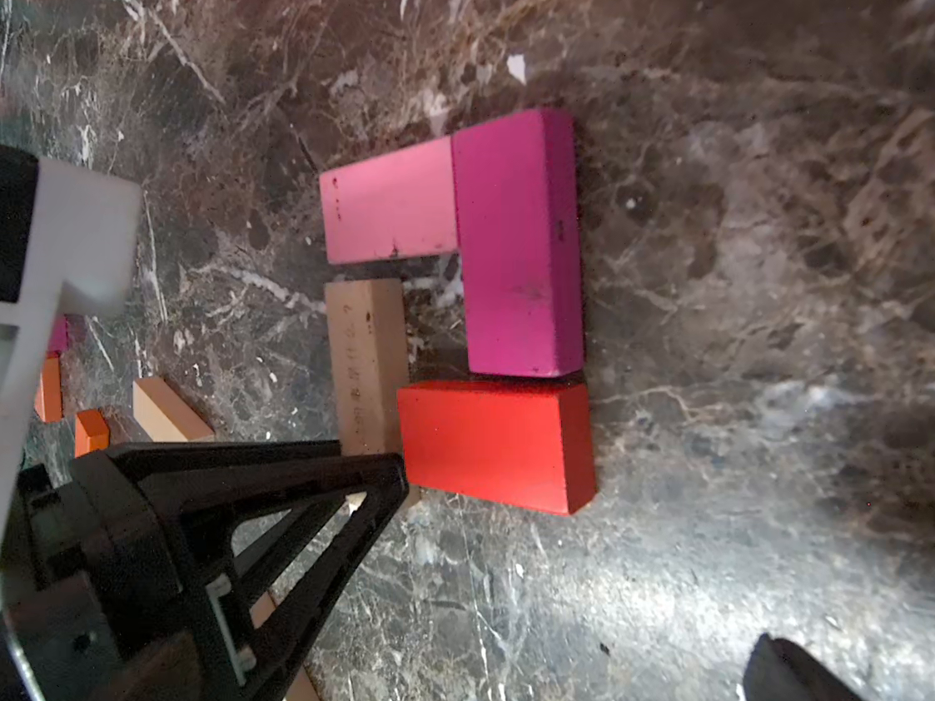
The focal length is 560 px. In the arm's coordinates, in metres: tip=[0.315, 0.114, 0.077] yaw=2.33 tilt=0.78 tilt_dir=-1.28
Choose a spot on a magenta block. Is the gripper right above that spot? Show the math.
Magenta block: pixel (514, 153)
Going straight down, the gripper lands at: (640, 528)
Error right in the picture ≈ -0.028 m
Error up in the picture ≈ 0.088 m
Picture right, in the arm's axes = (cos(yaw), sin(yaw)) = (cos(2.33), sin(2.33)) = (-0.688, 0.725)
Picture up, in the arm's axes = (-sin(yaw), cos(yaw)) = (-0.725, -0.688)
Move = error right · picture right + error up · picture up = -0.028 · (-0.688, 0.725) + 0.088 · (-0.725, -0.688) = (-0.045, -0.081) m
Goal = tip + move = (0.315, 0.114) + (-0.045, -0.081) = (0.270, 0.033) m
Distance to move = √((-0.045)² + (-0.081)²) = 0.093 m
Lined up (within 0.02 m)? 0.093 ≥ 0.02, so no
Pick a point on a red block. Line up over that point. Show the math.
Red block: pixel (498, 441)
Going straight down, the gripper lands at: (640, 528)
Error right in the picture ≈ -0.034 m
Error up in the picture ≈ 0.018 m
Picture right, in the arm's axes = (cos(yaw), sin(yaw)) = (cos(2.33), sin(2.33)) = (-0.688, 0.725)
Picture up, in the arm's axes = (-sin(yaw), cos(yaw)) = (-0.725, -0.688)
Move = error right · picture right + error up · picture up = -0.034 · (-0.688, 0.725) + 0.018 · (-0.725, -0.688) = (0.010, -0.037) m
Goal = tip + move = (0.315, 0.114) + (0.010, -0.037) = (0.325, 0.077) m
Distance to move = √(0.010² + (-0.037)²) = 0.038 m
Lined up before moving (within 0.02 m)? 0.038 ≥ 0.02, so no
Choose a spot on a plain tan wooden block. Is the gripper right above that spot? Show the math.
Plain tan wooden block: pixel (165, 417)
Going straight down, the gripper lands at: (640, 528)
Error right in the picture ≈ -0.269 m
Error up in the picture ≈ -0.018 m, ignoring height (the point only appears above the landing spot because of the viewpoint)
Picture right, in the arm's axes = (cos(yaw), sin(yaw)) = (cos(2.33), sin(2.33)) = (-0.688, 0.725)
Picture up, in the arm's axes = (-sin(yaw), cos(yaw)) = (-0.725, -0.688)
Move = error right · picture right + error up · picture up = -0.269 · (-0.688, 0.725) + (-0.018) · (-0.725, -0.688) = (0.198, -0.183) m
Goal = tip + move = (0.315, 0.114) + (0.198, -0.183) = (0.513, -0.069) m
Distance to move = √(0.198² + (-0.183)²) = 0.270 m
Lined up (within 0.02 m)? 0.270 ≥ 0.02, so no
